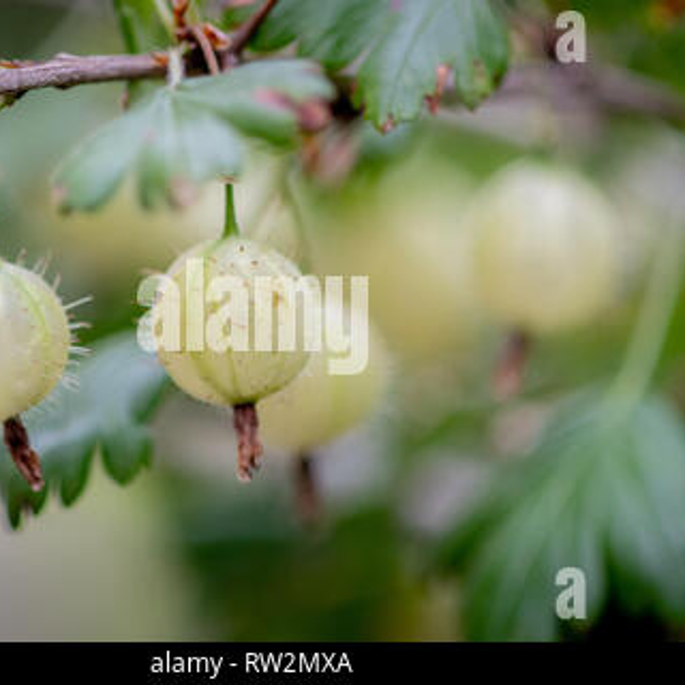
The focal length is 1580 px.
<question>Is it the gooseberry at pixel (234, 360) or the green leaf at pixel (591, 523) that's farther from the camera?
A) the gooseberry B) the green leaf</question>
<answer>B) the green leaf</answer>
